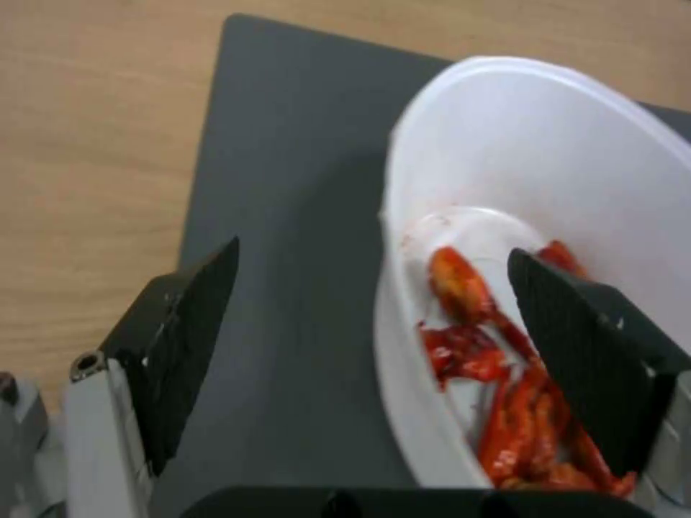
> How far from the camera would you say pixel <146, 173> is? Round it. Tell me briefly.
It's about 0.26 m away.
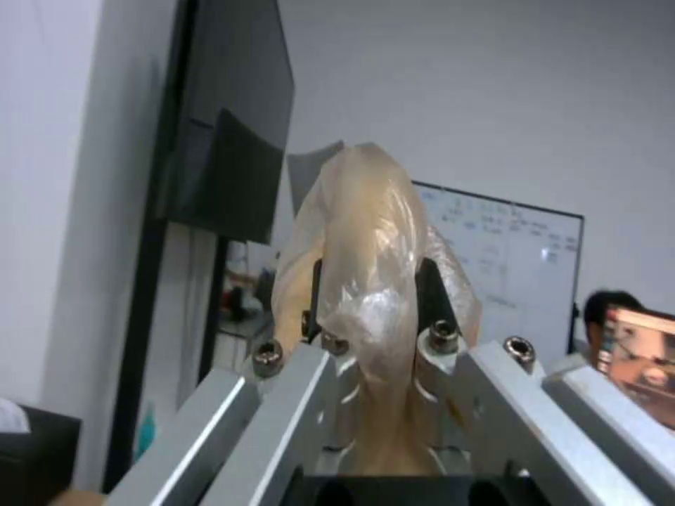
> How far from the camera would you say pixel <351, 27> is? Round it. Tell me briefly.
It's about 2.86 m away.
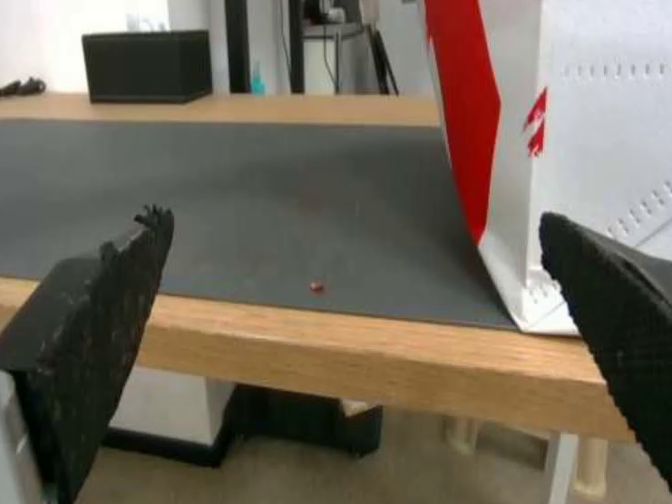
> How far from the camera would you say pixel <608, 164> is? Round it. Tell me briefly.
It's about 0.22 m away.
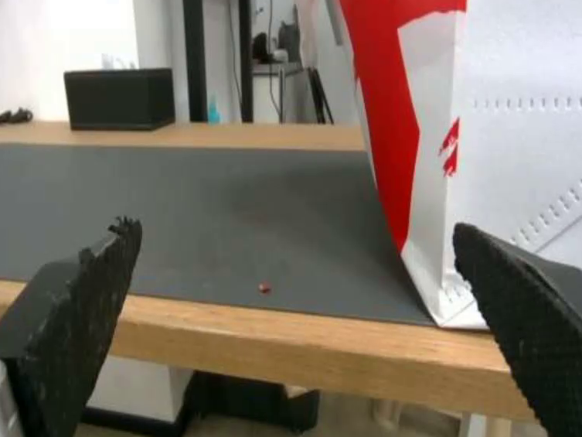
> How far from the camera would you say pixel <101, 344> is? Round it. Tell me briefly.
It's about 0.10 m away.
